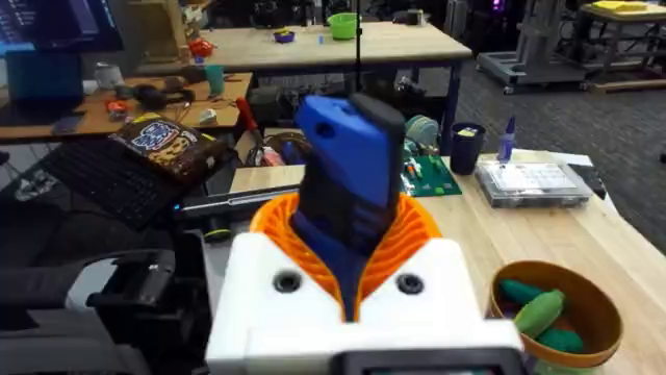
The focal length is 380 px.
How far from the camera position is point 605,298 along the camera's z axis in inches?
17.97

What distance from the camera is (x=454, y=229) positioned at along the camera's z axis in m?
0.713

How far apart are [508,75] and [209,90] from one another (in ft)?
10.180

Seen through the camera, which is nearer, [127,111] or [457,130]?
[457,130]

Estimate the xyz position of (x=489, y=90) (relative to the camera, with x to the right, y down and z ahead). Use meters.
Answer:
(1.561, -0.944, 3.902)

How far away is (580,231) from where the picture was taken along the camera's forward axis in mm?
700

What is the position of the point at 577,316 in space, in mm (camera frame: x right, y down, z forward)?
(308, 172, 487)

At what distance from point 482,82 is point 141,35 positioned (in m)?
3.304

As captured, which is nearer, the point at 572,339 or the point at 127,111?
the point at 572,339

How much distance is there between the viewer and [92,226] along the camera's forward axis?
6.955ft

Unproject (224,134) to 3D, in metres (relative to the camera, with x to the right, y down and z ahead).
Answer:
(-0.420, -0.175, 1.416)

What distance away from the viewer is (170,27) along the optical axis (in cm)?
214.9

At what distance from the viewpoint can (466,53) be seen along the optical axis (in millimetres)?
2230

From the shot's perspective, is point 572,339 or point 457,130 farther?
point 457,130

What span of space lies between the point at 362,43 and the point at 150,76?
127.6 cm

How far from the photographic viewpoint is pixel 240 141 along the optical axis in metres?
1.161

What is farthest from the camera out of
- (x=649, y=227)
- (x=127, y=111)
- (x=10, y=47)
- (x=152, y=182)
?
(x=649, y=227)

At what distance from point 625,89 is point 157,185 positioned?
4449 millimetres

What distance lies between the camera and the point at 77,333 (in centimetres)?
36.7

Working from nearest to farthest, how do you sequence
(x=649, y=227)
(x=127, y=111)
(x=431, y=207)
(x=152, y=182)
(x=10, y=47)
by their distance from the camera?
(x=431, y=207) → (x=152, y=182) → (x=127, y=111) → (x=10, y=47) → (x=649, y=227)

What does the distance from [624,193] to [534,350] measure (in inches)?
98.07

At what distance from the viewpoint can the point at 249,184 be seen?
34.38 inches

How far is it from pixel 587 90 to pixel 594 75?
241 mm
